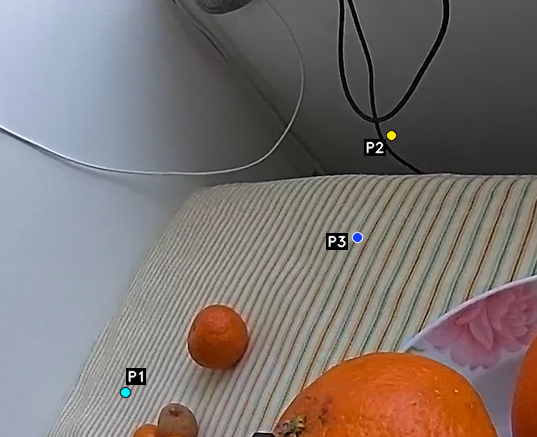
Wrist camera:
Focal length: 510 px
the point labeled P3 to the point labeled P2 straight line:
23 cm
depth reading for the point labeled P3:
30 cm
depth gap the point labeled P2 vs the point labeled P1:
11 cm
